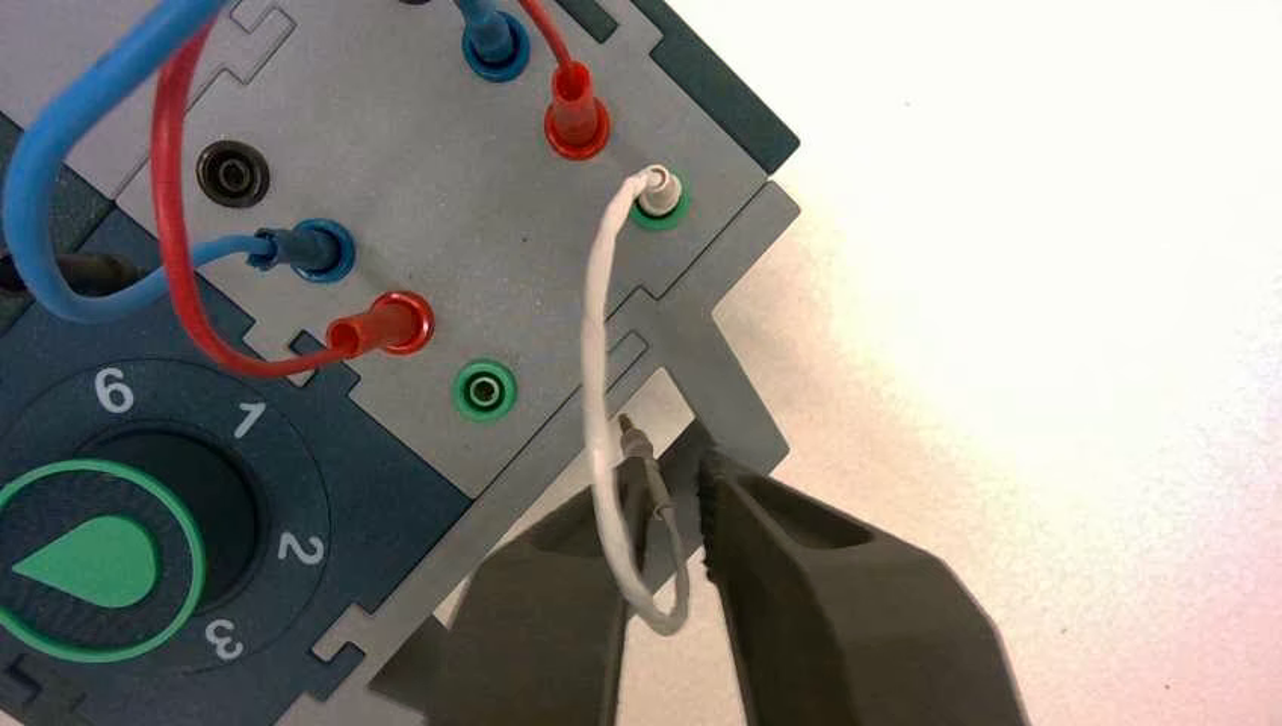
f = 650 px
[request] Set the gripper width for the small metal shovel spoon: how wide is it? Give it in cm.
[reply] Small metal shovel spoon not visible
[request] Locate a red plug and estimate the distance from the camera (cm).
[reply] (x=386, y=324), 12.2 centimetres
[request] Any idea how wide the empty green socket is? Give it in cm.
[reply] 1.4 centimetres
